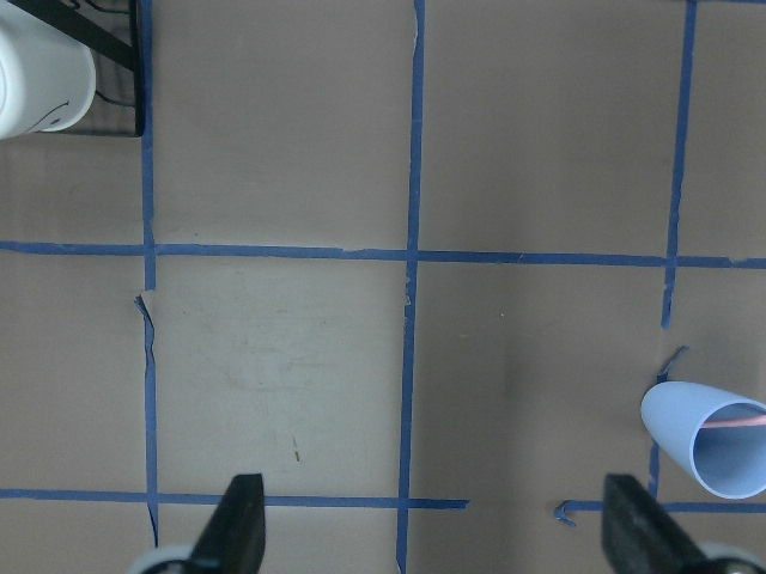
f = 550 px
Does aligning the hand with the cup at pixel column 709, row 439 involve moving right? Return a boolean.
True
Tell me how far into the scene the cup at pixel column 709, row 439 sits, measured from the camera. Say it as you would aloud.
Four hundred ninety-nine millimetres
